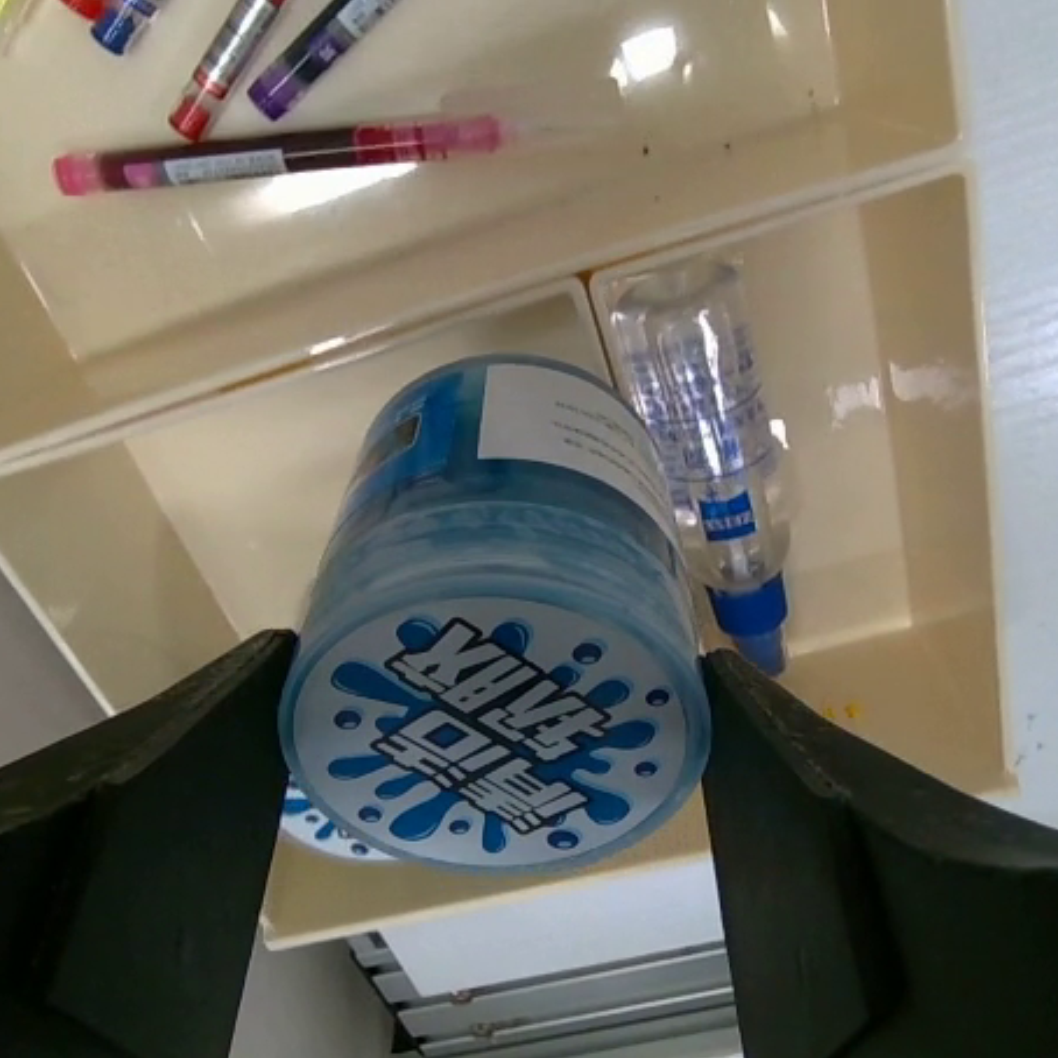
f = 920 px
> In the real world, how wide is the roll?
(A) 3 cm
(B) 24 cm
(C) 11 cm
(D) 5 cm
(D)
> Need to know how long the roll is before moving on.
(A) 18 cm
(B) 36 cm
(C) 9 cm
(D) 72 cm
(C)
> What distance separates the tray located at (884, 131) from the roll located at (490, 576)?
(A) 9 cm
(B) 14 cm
(B)
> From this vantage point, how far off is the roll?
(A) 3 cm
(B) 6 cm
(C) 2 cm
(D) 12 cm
(D)
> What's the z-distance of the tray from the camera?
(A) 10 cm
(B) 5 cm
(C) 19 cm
(C)
